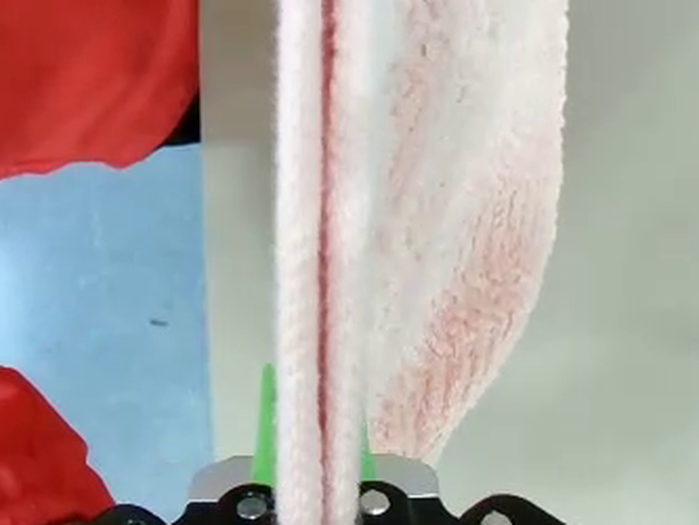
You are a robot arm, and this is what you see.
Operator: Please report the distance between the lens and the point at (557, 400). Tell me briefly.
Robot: It's roughly 21.3 inches from the lens.
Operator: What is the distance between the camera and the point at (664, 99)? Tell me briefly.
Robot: Roughly 18.0 inches from the viewpoint.
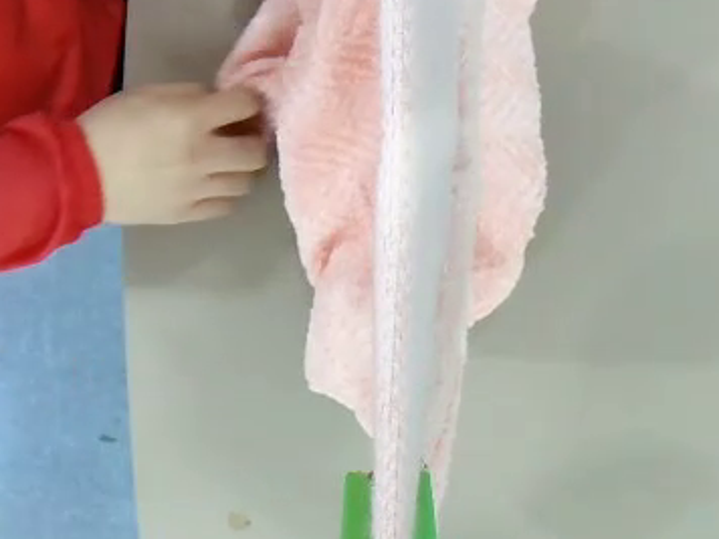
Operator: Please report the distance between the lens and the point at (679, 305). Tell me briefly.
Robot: It's roughly 18.1 inches from the lens.
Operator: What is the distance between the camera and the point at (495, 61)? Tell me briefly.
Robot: Roughly 16.3 inches from the viewpoint.
